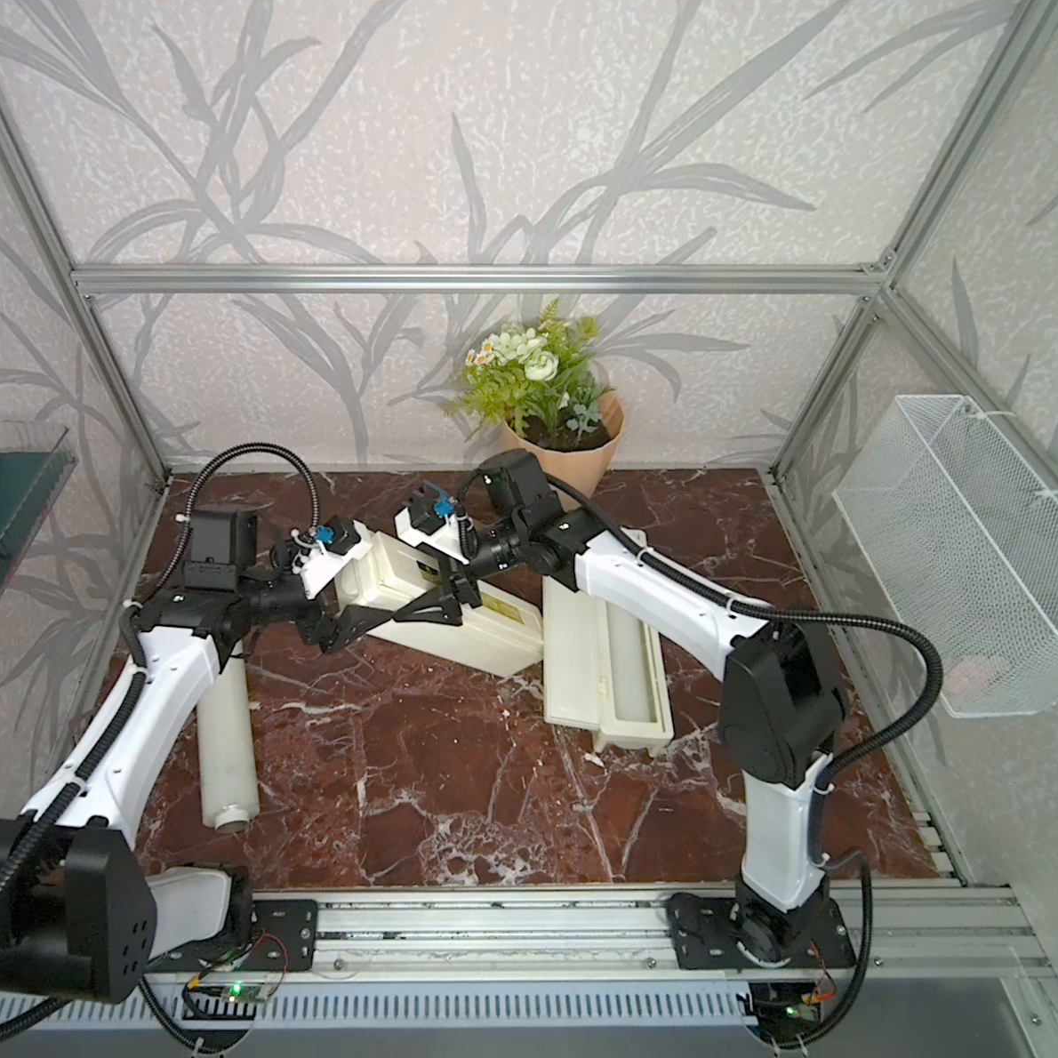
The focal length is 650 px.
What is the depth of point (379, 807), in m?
0.849
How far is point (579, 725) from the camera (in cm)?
83.5
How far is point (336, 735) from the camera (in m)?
0.910
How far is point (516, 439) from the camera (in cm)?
102.3
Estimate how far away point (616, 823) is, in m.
0.832
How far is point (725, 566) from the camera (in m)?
1.092
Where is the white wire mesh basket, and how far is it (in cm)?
(968, 601), 87.0 cm
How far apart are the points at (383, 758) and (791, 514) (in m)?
0.876
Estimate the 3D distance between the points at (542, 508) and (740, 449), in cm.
71.6
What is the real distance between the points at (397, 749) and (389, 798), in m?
0.066
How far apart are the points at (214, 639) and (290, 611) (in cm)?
13.4
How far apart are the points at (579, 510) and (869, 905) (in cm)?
55.8
